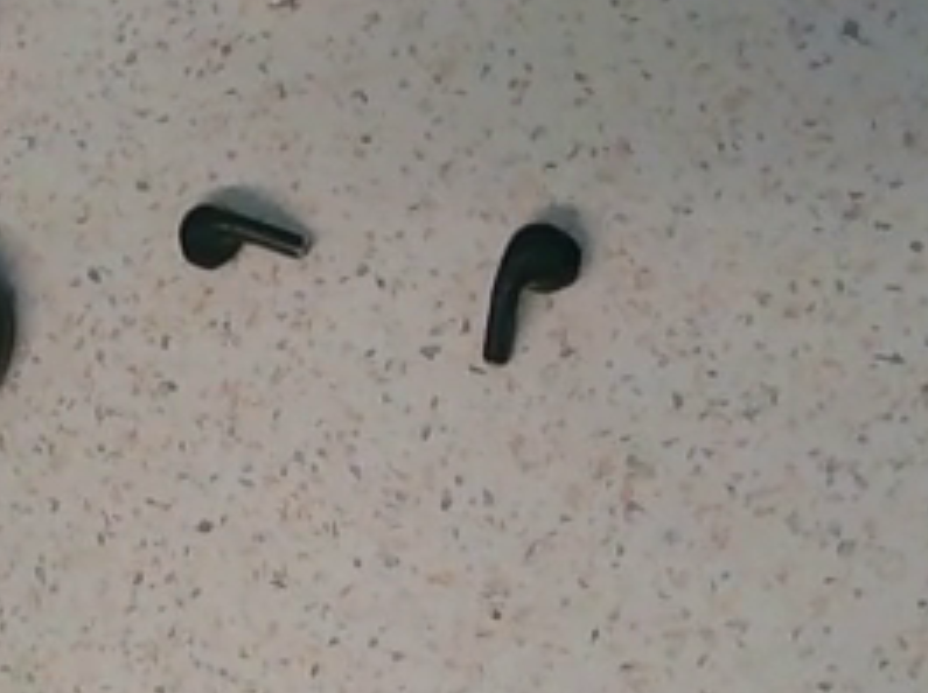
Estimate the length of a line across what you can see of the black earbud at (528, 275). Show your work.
Actual size ≈ 2.8 cm
Opposite edges: (483, 330), (566, 231)
Size in pixels = √((566 − 483)² + (330 − 231)²) = 129 px
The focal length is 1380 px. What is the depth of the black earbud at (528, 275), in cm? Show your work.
Depth = focal length × actual size ÷ size in pixels = 1380 × 2.8 ÷ 129 = 30.0 cm
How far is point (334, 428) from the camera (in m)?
0.323
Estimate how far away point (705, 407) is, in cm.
28.4
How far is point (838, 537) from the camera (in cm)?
26.9
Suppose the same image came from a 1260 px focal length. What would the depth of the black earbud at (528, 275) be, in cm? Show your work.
Depth = focal length × actual size ÷ size in pixels = 1260 × 2.8 ÷ 129 = 27.3 cm
